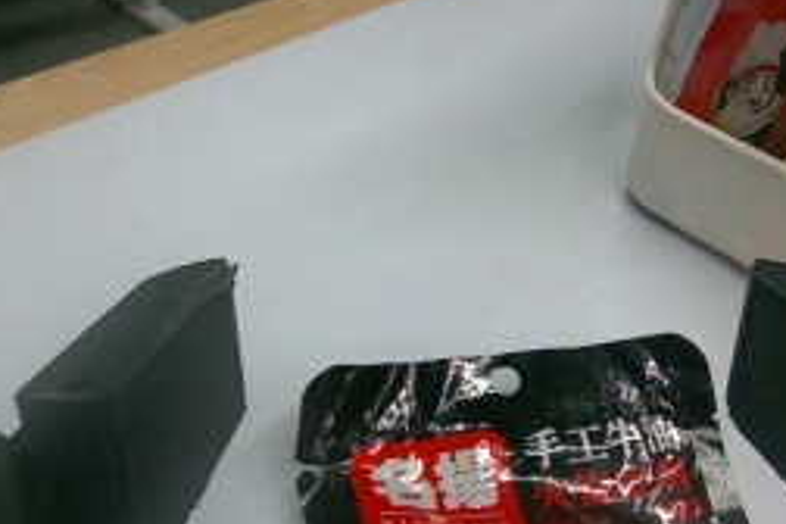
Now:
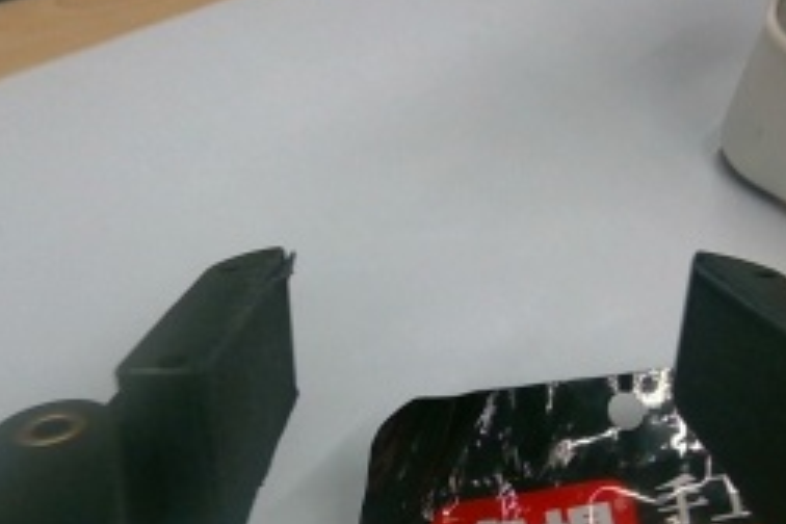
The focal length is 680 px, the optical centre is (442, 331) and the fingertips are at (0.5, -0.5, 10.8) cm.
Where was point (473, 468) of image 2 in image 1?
[383, 419]
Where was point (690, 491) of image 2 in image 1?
[552, 440]
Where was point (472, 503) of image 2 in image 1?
[383, 446]
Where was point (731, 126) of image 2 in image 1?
[633, 168]
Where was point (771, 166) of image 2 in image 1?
[664, 200]
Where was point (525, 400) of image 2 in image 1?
[425, 371]
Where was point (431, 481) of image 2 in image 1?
[351, 428]
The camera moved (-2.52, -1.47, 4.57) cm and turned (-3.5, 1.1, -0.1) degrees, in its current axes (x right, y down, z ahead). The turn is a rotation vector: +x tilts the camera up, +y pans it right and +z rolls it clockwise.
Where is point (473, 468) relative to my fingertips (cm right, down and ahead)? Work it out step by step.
In image 1: (383, 419)
Lens distortion: small
With the camera's turn undone = (383, 419) rotated by (3.5, -1.1, 0.1) degrees = (370, 377)
Parallax in x = 370 - 473 = -103 px
Pixels from centre = 370 - 442 = -72 px
Depth = (focal length × move right - pixels from centre × move ahead) / parallax = (680 × (-2.52) - (-72) × 4.57) / (-103) = (-1713.6 - (-329.04)) / (-103) = -1384.56 / (-103) = 13.4 cm
Right of the camera = (x - centre x) × depth / focal length = (473 - 442) × 13.4 / 680 = 0.6 cm
Down from the camera = (y - centre y) × depth / focal length = (468 - 331) × 13.4 / 680 = 2.7 cm
Offset = (right, down, depth) - fingertips = (0.6, 2.7, 13.4) - (0.5, -0.5, 10.8) = (0.1, 3.2, 2.6) cm
Between the fingers? no
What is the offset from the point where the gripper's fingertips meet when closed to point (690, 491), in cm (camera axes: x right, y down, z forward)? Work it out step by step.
In image 1: (552, 440)
Lens distortion: small
With the camera's turn undone = (552, 440) rotated by (3.5, -1.1, 0.1) degrees = (538, 398)
Parallax in x = 538 - 690 = -152 px
Pixels from centre = 538 - 442 = 96 px
Depth = (focal length × move right - pixels from centre × move ahead) / parallax = (680 × (-2.52) - 96 × 4.57) / (-152) = (-1713.6 - 438.72) / (-152) = -2152.32 / (-152) = 14.2 cm
Right of the camera = (x - centre x) × depth / focal length = (690 - 442) × 14.2 / 680 = 5.2 cm
Down from the camera = (y - centre y) × depth / focal length = (491 - 331) × 14.2 / 680 = 3.3 cm
Offset = (right, down, depth) - fingertips = (5.2, 3.3, 14.2) - (0.5, -0.5, 10.8) = (4.7, 3.8, 3.4) cm
Between the fingers? no
